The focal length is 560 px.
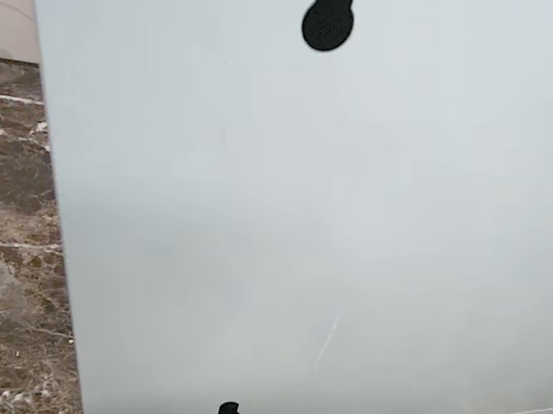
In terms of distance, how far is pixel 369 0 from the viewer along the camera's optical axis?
0.159 meters

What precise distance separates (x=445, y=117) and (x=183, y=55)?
0.088m

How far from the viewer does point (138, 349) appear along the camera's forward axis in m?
0.243

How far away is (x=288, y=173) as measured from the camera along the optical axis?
0.194 metres

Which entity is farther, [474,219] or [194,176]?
[474,219]

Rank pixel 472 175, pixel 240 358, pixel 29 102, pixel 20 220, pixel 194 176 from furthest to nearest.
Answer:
pixel 29 102 > pixel 20 220 > pixel 240 358 > pixel 472 175 > pixel 194 176

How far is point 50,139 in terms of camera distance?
0.170 metres

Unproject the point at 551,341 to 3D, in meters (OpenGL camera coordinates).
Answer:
(0.173, -0.079, -0.327)

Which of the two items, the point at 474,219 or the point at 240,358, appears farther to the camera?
the point at 240,358

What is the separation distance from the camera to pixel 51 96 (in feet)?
0.528

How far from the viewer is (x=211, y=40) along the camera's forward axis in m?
0.158

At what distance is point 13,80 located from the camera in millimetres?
574

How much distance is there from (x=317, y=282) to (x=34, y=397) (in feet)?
0.741

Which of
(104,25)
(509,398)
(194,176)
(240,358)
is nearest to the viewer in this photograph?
(104,25)

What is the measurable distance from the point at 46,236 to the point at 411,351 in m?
0.298

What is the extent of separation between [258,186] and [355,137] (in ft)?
0.118

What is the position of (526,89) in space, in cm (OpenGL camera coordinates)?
(8.5, 3.6, -18.9)

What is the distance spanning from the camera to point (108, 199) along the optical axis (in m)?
0.186

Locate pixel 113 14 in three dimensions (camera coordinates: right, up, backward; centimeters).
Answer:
(-3.9, 4.2, -14.9)

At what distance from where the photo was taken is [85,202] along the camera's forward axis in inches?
7.30

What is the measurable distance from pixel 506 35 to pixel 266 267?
0.114m

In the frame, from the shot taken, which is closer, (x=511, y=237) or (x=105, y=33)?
(x=105, y=33)

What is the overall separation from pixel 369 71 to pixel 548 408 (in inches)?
14.03
